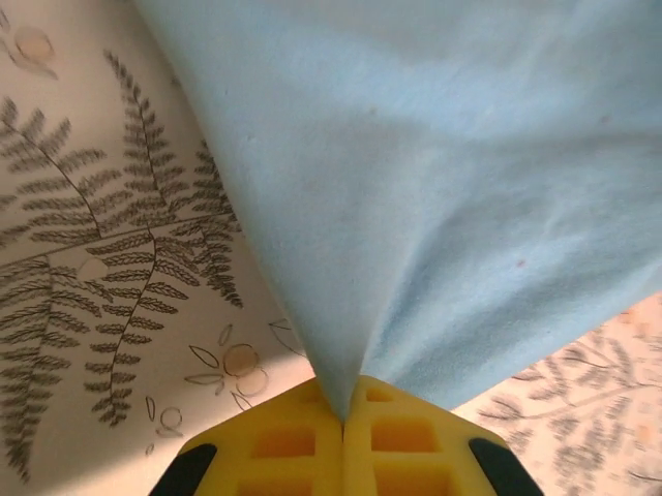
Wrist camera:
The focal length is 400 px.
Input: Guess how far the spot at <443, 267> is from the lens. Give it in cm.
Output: 13.6 centimeters
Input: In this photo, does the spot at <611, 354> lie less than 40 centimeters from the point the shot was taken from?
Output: yep
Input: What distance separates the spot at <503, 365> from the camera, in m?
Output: 0.150 meters
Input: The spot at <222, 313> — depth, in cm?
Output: 12.0 centimeters
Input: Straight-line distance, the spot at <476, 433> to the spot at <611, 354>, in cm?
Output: 17.7 centimeters
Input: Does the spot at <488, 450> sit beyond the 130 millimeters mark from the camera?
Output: nope
